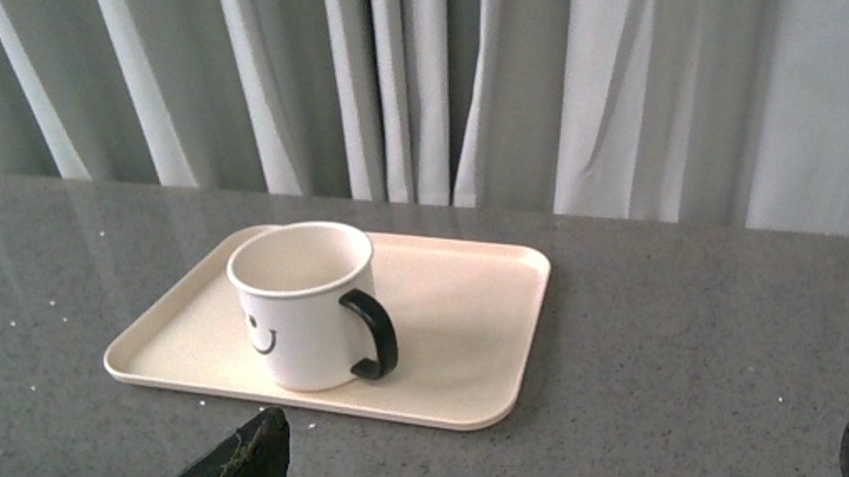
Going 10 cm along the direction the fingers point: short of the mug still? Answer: Yes
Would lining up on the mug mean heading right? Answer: No
